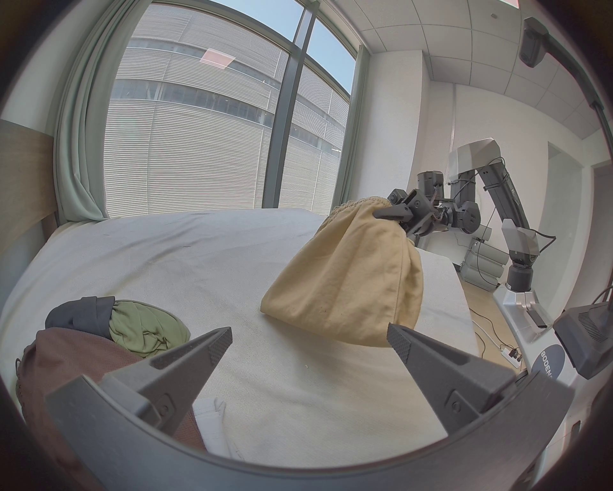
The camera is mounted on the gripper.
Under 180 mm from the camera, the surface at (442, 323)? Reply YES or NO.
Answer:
NO
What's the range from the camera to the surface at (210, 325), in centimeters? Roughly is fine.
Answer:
Depth: 25 cm.
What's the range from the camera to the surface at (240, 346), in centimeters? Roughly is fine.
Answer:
Roughly 22 cm.
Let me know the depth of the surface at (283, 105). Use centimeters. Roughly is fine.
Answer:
That's 121 cm.
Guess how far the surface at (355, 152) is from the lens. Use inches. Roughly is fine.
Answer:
Around 76 in.
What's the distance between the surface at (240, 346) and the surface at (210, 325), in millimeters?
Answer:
69 mm or so.
